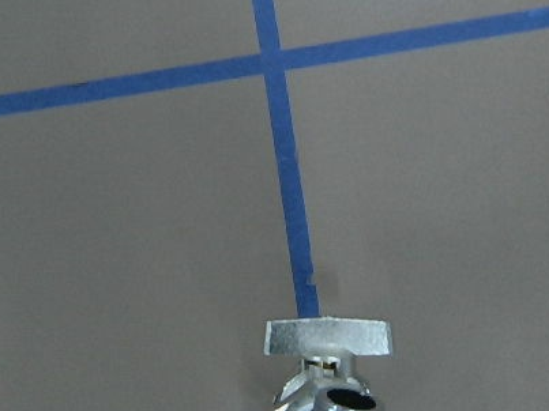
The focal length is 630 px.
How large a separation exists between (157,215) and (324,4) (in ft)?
0.419

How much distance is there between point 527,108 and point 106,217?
202 mm

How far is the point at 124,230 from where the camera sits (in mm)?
296

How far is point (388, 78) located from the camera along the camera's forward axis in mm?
291

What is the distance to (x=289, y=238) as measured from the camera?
29.2cm

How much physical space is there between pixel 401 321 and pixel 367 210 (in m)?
0.052

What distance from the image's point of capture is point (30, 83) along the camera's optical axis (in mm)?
301

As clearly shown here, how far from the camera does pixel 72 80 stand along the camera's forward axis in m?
0.300

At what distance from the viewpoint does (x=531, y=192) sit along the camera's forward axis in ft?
0.936

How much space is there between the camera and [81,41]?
0.300 meters

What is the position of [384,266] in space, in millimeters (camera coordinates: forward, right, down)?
(289, 50, 27)

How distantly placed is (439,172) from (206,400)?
0.149 metres

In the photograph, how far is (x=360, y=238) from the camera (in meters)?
0.290

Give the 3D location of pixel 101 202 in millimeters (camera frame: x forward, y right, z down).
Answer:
(297, -81, -2)

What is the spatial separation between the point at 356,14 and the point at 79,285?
0.182 metres

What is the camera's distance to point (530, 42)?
28.7 centimetres

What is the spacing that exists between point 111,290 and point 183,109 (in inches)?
3.58

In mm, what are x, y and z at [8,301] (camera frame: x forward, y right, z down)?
(299, -124, 45)
